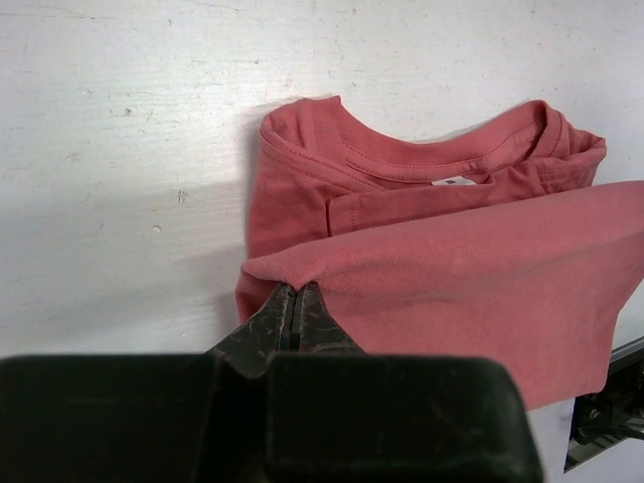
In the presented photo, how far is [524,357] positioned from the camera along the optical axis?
0.264m

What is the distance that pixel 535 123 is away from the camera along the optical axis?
0.930ft

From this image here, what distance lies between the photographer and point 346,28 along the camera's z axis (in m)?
0.217

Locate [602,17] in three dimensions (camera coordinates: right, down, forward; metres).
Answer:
(0.220, -0.174, 0.299)

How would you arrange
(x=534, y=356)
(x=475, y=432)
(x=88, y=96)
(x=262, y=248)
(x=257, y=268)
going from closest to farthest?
(x=475, y=432) < (x=257, y=268) < (x=88, y=96) < (x=262, y=248) < (x=534, y=356)

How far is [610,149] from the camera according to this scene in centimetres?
33.2

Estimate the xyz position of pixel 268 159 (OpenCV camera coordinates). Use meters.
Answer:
(-0.023, -0.043, 0.198)

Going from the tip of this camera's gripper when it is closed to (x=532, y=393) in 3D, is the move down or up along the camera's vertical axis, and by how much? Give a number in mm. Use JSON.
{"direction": "down", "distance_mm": 87}

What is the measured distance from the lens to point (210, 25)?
0.189 meters

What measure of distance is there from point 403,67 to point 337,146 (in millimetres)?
67

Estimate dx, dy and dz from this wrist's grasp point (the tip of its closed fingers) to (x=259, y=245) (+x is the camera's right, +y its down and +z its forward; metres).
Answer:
(-0.025, -0.017, 0.066)

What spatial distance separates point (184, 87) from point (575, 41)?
11.31 inches

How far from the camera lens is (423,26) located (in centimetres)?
23.7

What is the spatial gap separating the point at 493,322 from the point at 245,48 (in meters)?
0.217

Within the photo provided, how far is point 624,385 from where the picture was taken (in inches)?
15.59

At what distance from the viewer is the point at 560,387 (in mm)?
282

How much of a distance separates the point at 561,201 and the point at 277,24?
187mm

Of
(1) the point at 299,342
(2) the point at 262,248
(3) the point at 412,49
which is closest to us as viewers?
(1) the point at 299,342

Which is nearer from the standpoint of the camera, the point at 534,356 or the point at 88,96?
the point at 88,96

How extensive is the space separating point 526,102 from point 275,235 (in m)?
0.209

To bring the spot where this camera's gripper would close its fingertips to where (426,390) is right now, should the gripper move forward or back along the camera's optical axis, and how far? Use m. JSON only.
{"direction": "back", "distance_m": 0.117}

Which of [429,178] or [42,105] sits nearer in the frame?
[42,105]

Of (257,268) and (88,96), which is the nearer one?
(257,268)

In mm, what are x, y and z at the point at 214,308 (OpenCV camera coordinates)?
(-54, 34, 216)

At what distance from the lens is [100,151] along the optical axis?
7.07 inches

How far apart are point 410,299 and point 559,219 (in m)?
0.096

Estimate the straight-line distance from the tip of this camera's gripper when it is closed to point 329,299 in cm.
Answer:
3.1
